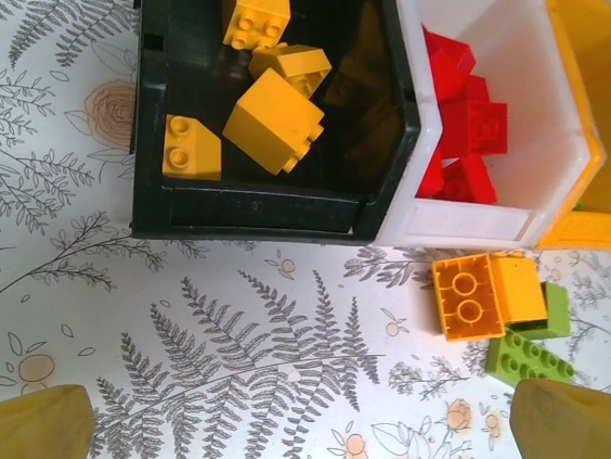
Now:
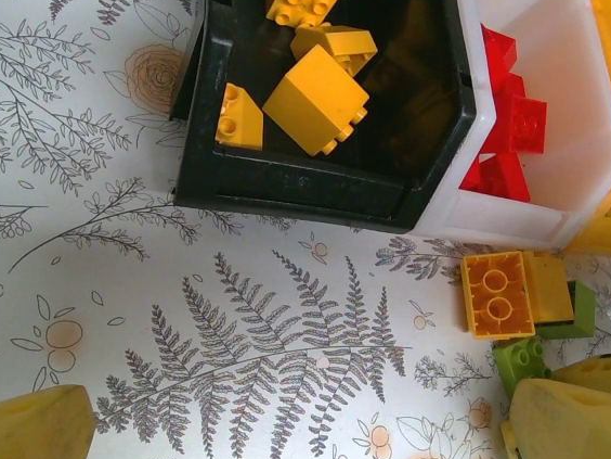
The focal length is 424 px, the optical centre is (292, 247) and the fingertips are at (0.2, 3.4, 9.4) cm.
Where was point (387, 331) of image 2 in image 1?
[359, 341]
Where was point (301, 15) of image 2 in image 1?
[257, 39]
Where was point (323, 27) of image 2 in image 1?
[279, 48]
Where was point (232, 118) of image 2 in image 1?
[184, 150]
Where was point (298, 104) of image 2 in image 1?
[253, 128]
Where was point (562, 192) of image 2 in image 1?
[528, 191]
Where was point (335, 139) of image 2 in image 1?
[294, 157]
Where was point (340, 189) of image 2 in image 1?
[295, 209]
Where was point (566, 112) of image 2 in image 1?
[526, 111]
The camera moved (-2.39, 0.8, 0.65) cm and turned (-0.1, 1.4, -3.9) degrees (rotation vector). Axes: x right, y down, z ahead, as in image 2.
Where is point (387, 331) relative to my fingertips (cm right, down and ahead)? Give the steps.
Same point in image 1: (359, 341)
Lens distortion: small
Corrected for the turn = (359, 341) rotated by (0.1, -1.4, 3.9) degrees = (342, 344)
Shift in x = 342 − 387 = -45 px
Pixels from centre = 342 − 292 = 50 px
Depth = (focal length × move right − pixels from centre × move ahead) ÷ shift = (424 × (-2.39) − 50 × 0.65) ÷ (-45) = (-1013.36 − 32.5) ÷ (-45) = -1045.86 ÷ (-45) = 23.2 cm
Right of the camera = (x − centre x) × depth ÷ focal length = (387 − 292) × 23.2 ÷ 424 = 5.2 cm
Down from the camera = (y − centre y) × depth ÷ focal length = (331 − 247) × 23.2 ÷ 424 = 4.6 cm
From the fingertips = (right, down, depth) − fingertips = (5.2, 4.6, 23.2) − (0.2, 3.4, 9.4) = (5.0, 1.2, 13.8) cm
Between the fingers? no
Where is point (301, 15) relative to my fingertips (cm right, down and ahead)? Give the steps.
Same point in image 1: (257, 39)
Lens distortion: small
Corrected for the turn = (257, 39) rotated by (0.1, -1.4, 3.9) degrees = (261, 35)
Shift in x = 261 − 301 = -40 px
Pixels from centre = 261 − 292 = -31 px
Depth = (focal length × move right − pixels from centre × move ahead) ÷ shift = (424 × (-2.39) − (-31) × 0.65) ÷ (-40) = (-1013.36 − (-20.15)) ÷ (-40) = -993.21 ÷ (-40) = 24.8 cm
Right of the camera = (x − centre x) × depth ÷ focal length = (301 − 292) × 24.8 ÷ 424 = 0.5 cm
Down from the camera = (y − centre y) × depth ÷ focal length = (15 − 247) × 24.8 ÷ 424 = -13.6 cm
From the fingertips = (right, down, depth) − fingertips = (0.5, -13.6, 24.8) − (0.2, 3.4, 9.4) = (0.3, -17.0, 15.4) cm
Between the fingers? no
